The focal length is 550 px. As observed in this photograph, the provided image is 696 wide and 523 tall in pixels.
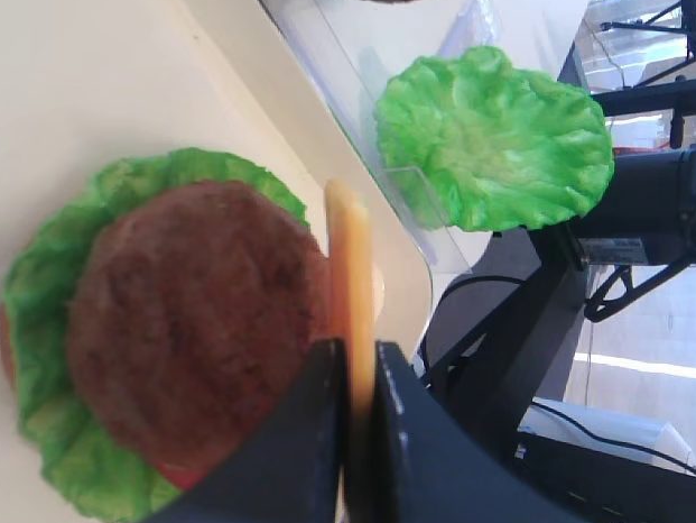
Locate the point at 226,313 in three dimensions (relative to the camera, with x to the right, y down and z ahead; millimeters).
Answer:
(-36, 15, 165)

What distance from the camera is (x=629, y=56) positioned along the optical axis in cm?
252.5

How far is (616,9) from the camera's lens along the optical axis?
253.7 cm

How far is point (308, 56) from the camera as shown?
23.8cm

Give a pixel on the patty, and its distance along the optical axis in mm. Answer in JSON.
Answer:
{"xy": [188, 318], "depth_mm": 155}

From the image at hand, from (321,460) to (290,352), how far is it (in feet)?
0.36

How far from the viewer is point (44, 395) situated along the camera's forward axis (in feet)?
0.48

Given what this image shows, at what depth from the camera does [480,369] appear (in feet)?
1.57

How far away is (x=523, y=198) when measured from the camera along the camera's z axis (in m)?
0.29

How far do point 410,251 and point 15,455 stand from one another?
0.18 meters

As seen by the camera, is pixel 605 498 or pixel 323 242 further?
pixel 605 498

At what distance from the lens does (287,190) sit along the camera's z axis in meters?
0.20

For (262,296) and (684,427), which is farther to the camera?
(684,427)

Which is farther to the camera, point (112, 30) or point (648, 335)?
point (648, 335)

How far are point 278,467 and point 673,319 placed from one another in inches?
128.43

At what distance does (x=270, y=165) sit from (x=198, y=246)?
0.08 meters

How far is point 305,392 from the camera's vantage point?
0.09 metres

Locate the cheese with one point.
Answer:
(351, 263)

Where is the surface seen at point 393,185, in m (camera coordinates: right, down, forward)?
(0.023, -0.038, 0.272)
